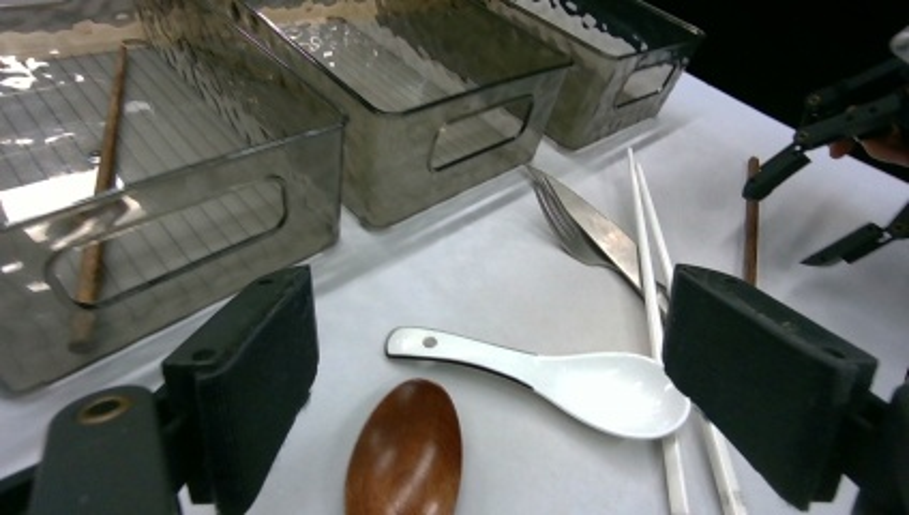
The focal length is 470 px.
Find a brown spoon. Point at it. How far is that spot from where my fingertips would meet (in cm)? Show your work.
Where the fingertips would meet: pixel (493, 289), depth ≈ 11.4 cm
Brown spoon: pixel (406, 458), depth ≈ 16.9 cm
Ahead = object depth − fingertip depth = 16.9 − 11.4 = 5.5 cm
Right of the fingertips ≈ -2.7 cm
Down from the fingertips ≈ 6.5 cm
Distance = √(ahead² + right² + down²) = √(5.5² + (-2.7)² + 6.5²) = 8.9 cm
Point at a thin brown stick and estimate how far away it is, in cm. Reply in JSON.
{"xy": [88, 284], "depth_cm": 20.3}
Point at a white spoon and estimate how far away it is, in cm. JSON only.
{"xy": [609, 389], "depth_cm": 21.1}
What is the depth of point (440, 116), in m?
0.230
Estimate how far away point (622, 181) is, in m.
0.352
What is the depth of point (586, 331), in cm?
24.6
